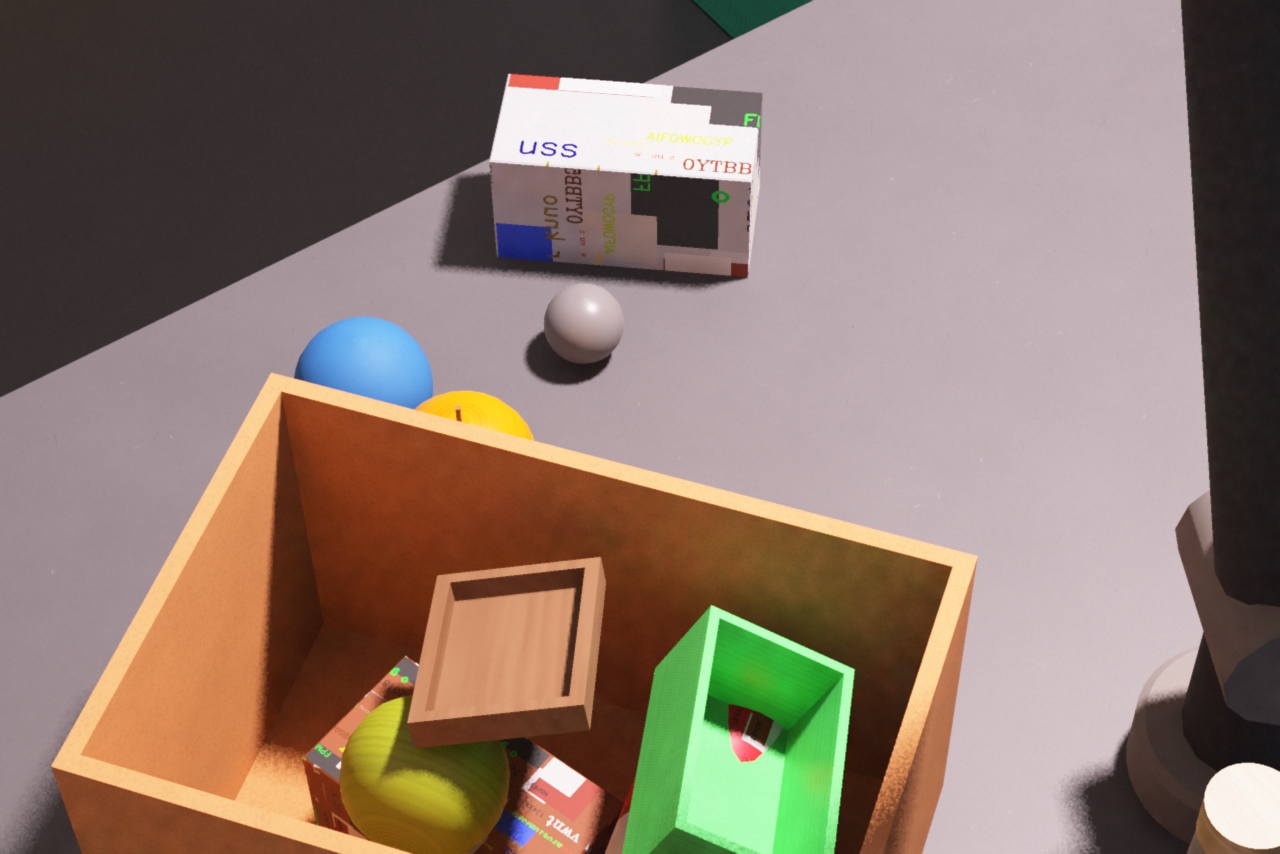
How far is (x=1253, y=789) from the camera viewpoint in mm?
797

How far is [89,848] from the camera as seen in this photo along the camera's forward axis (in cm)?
100.3

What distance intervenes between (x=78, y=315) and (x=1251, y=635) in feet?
5.226

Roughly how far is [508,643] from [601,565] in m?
0.052

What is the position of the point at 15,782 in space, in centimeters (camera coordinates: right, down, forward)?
(-27.6, 15.7, 115.4)

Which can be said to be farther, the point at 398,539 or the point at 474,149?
the point at 474,149

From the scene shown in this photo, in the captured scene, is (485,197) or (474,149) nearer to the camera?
(485,197)

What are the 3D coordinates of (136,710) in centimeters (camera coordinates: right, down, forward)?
(-19.4, 10.9, 100.6)

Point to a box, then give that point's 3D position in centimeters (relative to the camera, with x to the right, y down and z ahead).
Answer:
[626,174], at (-0.7, -12.5, 129.1)

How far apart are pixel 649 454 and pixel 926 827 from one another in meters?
0.250

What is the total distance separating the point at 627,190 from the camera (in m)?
1.299

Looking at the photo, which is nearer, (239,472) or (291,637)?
(239,472)

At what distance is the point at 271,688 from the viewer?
1153 mm

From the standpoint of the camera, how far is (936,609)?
3.403 ft

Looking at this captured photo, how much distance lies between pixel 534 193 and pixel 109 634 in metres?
0.306

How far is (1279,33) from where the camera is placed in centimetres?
76.8

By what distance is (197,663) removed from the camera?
3.468 feet

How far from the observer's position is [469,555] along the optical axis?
1119mm
